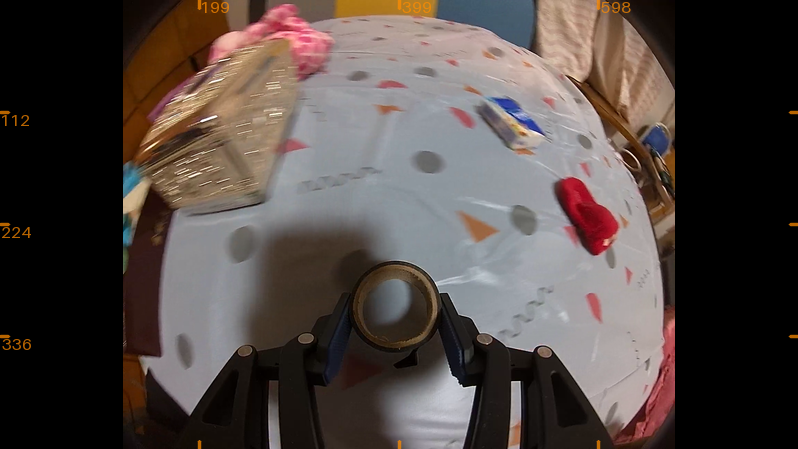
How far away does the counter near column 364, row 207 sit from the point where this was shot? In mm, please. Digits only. 157
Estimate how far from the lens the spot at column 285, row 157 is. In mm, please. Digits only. 172
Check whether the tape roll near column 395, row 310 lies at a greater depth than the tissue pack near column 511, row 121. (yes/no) No
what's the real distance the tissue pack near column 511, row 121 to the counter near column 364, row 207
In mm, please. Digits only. 185
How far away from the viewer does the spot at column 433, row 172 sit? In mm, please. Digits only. 173
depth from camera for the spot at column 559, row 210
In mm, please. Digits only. 169
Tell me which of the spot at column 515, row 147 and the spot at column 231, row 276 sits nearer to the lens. spot at column 231, row 276
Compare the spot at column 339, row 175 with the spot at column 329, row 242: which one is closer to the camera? spot at column 329, row 242
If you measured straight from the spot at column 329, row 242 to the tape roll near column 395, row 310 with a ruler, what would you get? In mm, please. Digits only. 65
